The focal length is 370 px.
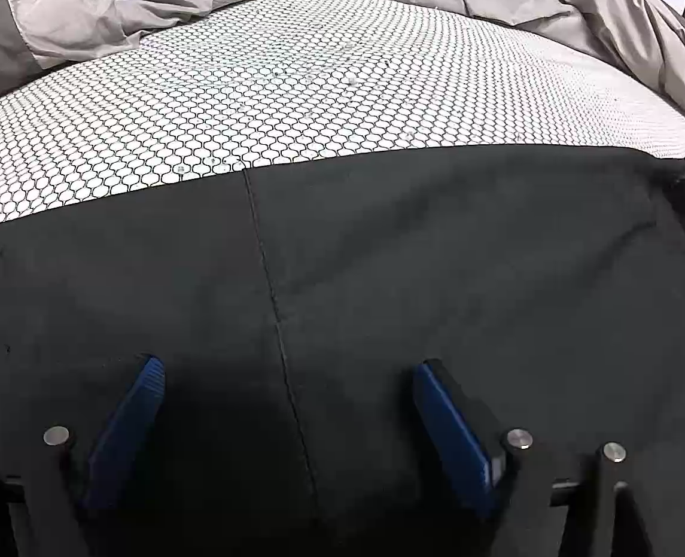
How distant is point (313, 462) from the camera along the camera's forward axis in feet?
0.418

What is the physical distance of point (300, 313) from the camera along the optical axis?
0.534ft

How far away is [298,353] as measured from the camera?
6.01 inches

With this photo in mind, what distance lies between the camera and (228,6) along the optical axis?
37.4 cm

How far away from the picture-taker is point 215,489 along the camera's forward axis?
116 millimetres

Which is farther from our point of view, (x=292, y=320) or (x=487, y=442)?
(x=292, y=320)

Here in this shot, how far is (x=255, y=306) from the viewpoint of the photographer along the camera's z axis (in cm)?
16.1

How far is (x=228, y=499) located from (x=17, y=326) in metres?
0.137

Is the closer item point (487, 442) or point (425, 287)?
point (487, 442)

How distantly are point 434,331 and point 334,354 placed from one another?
0.049 meters

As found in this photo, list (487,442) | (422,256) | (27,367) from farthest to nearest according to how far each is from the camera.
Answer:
(422,256) → (27,367) → (487,442)

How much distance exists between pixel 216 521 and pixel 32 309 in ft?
0.460

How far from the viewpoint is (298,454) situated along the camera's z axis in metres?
0.129

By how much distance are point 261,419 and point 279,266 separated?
7.2 cm

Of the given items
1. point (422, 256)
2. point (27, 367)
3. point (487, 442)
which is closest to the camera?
point (487, 442)

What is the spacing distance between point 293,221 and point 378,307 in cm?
6.4

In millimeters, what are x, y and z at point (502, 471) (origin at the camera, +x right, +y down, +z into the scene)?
(42, 48, 78)

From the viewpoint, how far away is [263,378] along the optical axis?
144mm

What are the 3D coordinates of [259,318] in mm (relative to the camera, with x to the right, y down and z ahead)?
(-35, 17, 158)

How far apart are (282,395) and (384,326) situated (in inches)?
2.15

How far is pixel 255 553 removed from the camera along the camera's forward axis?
0.103m

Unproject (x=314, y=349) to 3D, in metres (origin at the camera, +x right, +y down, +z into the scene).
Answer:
(-0.011, 0.030, 0.155)

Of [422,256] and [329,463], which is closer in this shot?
[329,463]
